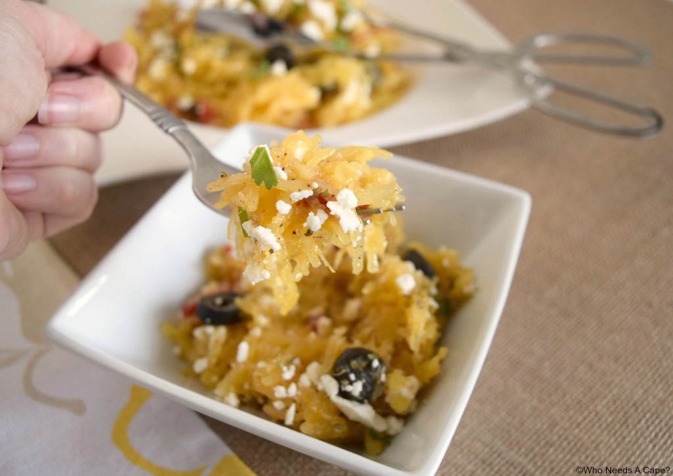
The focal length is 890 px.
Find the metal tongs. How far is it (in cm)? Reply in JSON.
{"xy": [489, 58], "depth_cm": 43.4}
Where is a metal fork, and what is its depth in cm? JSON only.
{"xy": [190, 144], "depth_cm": 30.6}
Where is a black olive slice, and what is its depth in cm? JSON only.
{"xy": [359, 374], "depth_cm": 27.4}
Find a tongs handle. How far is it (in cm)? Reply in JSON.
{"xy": [591, 95], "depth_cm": 40.6}
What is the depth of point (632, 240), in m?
0.364
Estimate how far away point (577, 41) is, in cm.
46.9
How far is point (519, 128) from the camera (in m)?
0.426
